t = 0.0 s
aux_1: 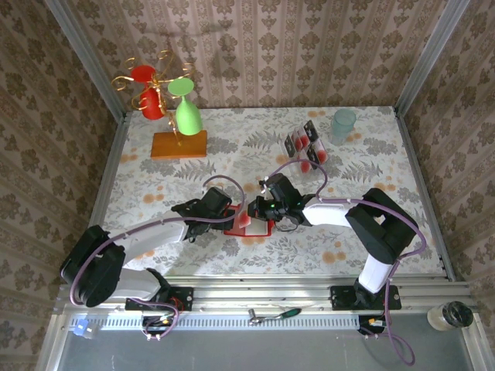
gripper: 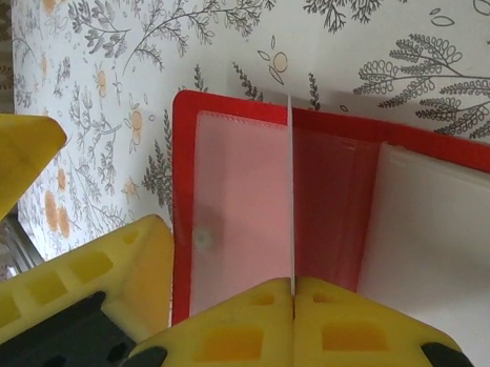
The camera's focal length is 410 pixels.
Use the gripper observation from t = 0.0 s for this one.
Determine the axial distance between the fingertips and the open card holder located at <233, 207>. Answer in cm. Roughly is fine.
6 cm
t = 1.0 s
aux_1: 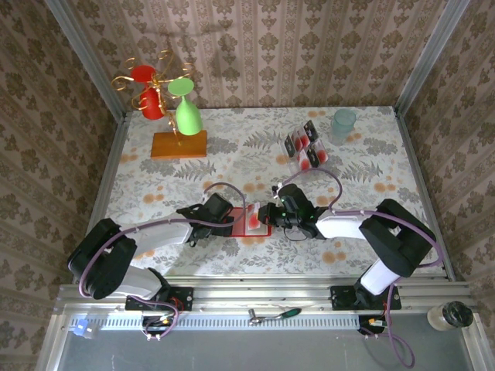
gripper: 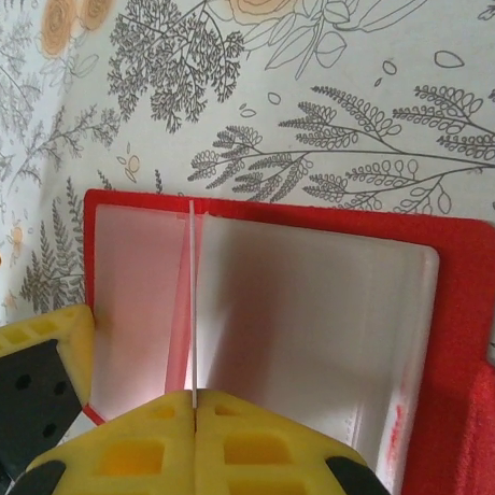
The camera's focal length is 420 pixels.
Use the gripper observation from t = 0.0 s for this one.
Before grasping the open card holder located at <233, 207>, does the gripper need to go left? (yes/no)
yes
